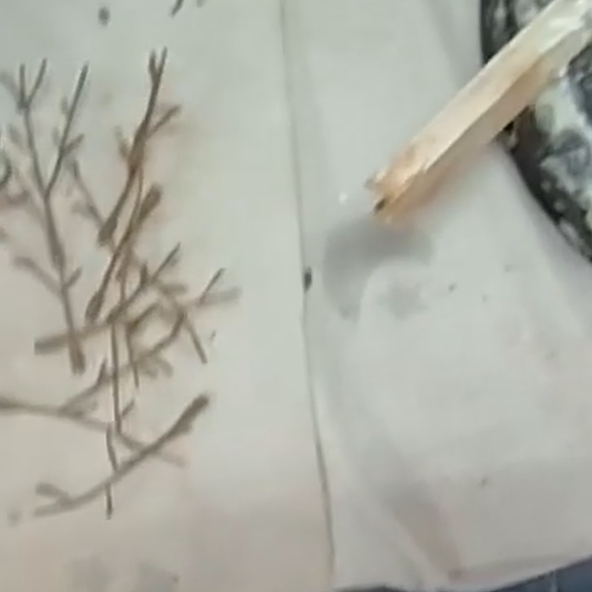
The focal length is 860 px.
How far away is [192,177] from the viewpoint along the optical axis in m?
0.380

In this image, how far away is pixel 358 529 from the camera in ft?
1.207

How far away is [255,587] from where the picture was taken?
14.81 inches

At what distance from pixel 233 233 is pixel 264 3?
0.105 metres

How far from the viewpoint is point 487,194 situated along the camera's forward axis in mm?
374

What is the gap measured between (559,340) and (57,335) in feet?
0.701

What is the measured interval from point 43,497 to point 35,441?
0.023m

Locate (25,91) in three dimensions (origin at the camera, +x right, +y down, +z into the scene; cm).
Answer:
(-11.2, -8.7, 38.4)

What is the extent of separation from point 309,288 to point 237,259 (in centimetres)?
3.3

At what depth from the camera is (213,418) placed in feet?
1.247

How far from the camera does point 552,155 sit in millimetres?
343

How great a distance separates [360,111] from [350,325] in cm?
9.5

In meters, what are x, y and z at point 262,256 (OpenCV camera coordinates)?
(-0.013, -0.017, 0.377)

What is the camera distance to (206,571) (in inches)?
14.80

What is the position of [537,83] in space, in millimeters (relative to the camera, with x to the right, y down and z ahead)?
(92, -81, 317)

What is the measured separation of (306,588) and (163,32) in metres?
0.248

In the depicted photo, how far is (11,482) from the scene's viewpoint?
38.2 centimetres

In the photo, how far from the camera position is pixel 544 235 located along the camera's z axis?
37.2 centimetres
